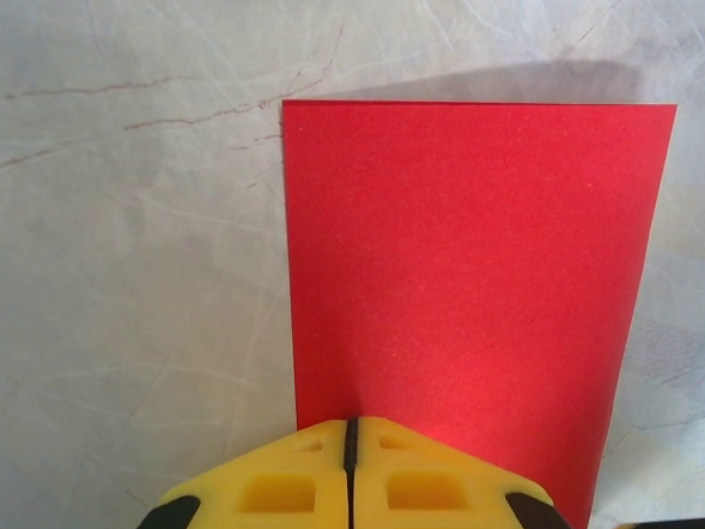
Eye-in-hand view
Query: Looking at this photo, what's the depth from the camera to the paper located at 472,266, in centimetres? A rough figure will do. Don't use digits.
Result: Ten centimetres.
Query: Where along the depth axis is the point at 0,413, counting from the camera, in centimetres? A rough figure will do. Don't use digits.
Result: Six centimetres.
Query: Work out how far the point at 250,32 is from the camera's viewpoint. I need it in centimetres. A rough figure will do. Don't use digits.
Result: Six centimetres.
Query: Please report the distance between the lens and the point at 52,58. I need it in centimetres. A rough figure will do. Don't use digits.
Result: Five centimetres.
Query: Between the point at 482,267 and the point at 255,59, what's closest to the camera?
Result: The point at 255,59.
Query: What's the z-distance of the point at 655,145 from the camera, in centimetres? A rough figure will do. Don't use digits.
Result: Twelve centimetres.
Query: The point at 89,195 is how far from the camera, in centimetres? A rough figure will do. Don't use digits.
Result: Six centimetres.
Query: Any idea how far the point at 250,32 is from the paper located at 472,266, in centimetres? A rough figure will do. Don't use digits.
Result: Six centimetres.
